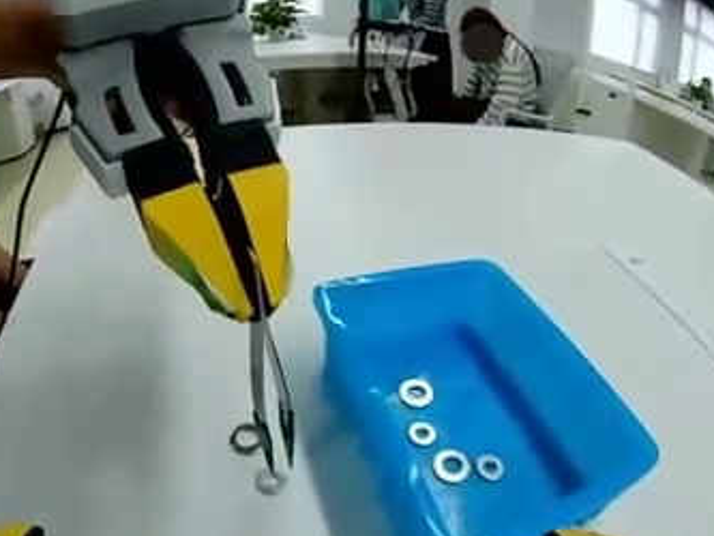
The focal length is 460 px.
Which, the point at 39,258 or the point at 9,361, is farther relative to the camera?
the point at 39,258

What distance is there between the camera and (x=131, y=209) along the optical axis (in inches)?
17.97

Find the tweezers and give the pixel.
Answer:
[258,365]

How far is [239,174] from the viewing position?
14.7cm

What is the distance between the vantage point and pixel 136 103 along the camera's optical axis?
0.472ft

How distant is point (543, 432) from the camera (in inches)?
9.09

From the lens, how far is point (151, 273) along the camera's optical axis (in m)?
0.35

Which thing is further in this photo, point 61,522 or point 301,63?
point 301,63

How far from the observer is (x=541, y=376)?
0.24 metres

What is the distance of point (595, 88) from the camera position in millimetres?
2897

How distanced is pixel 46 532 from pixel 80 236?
32.7 cm

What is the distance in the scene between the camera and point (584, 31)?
3870 millimetres

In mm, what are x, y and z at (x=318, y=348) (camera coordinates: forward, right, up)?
(285, -24, -51)

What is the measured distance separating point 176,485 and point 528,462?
0.18 meters

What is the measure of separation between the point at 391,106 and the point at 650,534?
2437mm

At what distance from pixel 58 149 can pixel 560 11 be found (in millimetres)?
4807

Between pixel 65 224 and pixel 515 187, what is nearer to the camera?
pixel 65 224

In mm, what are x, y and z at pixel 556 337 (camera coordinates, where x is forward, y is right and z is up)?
(232, 111, -35)
